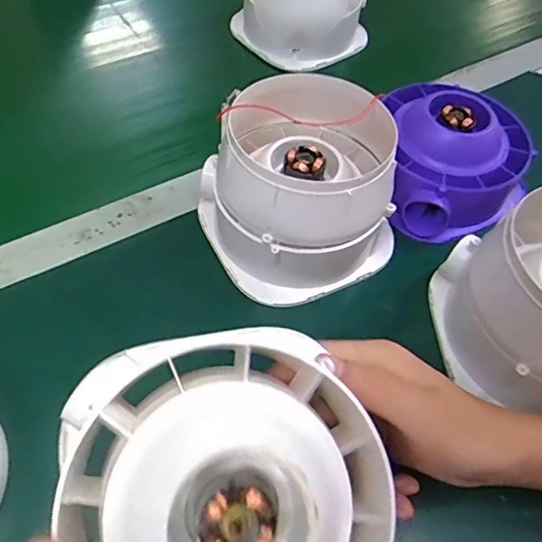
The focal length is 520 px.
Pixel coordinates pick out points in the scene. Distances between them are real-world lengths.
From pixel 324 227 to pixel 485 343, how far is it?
12.1 centimetres

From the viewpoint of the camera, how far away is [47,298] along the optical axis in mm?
362

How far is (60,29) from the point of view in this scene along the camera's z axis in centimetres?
69.7

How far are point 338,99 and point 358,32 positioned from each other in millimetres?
260

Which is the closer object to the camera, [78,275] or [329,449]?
[329,449]

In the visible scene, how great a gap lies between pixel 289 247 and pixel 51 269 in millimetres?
178

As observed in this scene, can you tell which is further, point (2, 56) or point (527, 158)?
point (2, 56)

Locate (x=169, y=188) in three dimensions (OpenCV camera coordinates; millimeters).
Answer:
(-86, -70, 435)

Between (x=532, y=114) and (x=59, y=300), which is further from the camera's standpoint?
(x=532, y=114)

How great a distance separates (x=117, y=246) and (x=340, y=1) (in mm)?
356

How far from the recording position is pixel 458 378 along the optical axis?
1.152 feet

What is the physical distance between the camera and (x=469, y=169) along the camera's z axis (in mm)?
397

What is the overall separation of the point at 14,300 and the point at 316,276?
8.51 inches

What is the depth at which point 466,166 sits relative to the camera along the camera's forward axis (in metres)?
0.396

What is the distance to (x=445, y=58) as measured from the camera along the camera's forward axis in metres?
1.321

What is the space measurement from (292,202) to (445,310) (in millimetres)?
135

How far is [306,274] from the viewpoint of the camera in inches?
14.99

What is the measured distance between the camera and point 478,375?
0.337m

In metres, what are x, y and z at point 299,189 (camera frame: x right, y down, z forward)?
(0.017, -0.050, 0.313)

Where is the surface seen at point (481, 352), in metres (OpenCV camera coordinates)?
(0.131, 0.050, 0.326)

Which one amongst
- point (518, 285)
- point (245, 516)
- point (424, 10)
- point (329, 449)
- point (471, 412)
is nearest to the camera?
point (245, 516)

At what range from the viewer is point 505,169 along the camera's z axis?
1.320 feet

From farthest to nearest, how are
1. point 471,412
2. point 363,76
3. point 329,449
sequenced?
1. point 363,76
2. point 471,412
3. point 329,449
